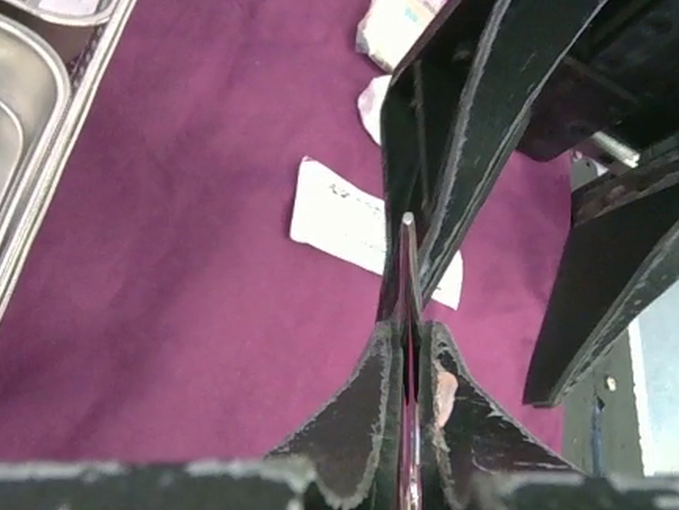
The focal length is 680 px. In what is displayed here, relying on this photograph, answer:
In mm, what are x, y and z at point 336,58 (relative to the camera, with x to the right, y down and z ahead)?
(-1, -138, 482)

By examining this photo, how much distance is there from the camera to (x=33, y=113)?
31.2cm

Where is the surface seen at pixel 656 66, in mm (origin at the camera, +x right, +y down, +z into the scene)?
(81, -48, 164)

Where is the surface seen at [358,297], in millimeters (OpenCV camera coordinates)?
(12, 25, 402)

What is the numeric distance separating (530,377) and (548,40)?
105mm

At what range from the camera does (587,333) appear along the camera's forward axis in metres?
0.184

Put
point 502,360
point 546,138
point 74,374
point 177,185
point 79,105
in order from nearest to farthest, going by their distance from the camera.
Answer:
1. point 546,138
2. point 79,105
3. point 74,374
4. point 177,185
5. point 502,360

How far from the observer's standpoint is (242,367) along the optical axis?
1.126 feet

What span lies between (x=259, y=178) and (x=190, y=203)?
0.049 metres

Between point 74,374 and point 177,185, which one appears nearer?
point 74,374

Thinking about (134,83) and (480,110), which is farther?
(134,83)

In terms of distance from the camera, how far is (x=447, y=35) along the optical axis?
0.580 ft

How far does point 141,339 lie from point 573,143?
0.694 ft

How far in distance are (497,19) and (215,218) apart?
249mm

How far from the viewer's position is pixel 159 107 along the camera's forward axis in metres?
0.381

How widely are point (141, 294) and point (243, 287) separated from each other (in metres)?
0.053

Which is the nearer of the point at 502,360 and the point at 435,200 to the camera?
the point at 435,200

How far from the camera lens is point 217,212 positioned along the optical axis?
14.65 inches

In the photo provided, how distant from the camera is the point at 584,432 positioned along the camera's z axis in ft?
1.521

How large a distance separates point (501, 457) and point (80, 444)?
0.824 ft

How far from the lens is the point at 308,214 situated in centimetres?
40.4

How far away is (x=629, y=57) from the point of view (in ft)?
0.539

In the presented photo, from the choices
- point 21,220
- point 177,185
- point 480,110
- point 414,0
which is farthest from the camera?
point 414,0
